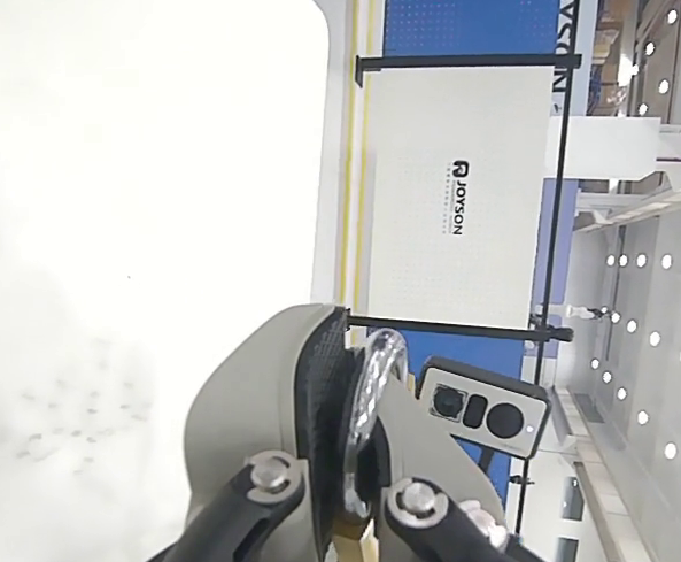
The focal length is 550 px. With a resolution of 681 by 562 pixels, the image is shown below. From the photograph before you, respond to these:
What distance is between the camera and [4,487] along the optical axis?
0.255 m

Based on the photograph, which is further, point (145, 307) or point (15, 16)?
point (145, 307)

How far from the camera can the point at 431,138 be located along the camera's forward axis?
313.9 cm

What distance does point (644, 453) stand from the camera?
260.11 inches

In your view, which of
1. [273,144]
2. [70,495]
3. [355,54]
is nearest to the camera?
[70,495]

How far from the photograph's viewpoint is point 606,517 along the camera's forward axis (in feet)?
20.417

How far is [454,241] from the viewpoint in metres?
3.139

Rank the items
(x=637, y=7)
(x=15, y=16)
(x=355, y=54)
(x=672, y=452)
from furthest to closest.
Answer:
(x=637, y=7), (x=672, y=452), (x=355, y=54), (x=15, y=16)

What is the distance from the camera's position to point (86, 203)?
0.997 ft

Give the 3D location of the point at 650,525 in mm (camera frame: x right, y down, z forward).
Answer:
(3807, 2960, 6165)

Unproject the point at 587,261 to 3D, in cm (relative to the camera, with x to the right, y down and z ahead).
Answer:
(329.7, -26.7, 729.9)

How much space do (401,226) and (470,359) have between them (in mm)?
859

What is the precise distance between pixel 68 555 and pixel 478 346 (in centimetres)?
298.1

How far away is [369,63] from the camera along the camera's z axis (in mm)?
3188

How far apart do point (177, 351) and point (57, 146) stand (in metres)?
0.166

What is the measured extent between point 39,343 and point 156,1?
0.216 m

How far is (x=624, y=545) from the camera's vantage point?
235.65 inches

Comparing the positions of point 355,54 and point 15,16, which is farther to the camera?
point 355,54

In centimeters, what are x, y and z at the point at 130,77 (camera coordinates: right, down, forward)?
(-12.0, -11.5, 33.3)

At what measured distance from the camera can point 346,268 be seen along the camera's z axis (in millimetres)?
3288

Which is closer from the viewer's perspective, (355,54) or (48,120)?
(48,120)

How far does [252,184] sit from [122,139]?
0.579 ft

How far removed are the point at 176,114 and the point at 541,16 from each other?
3031 millimetres
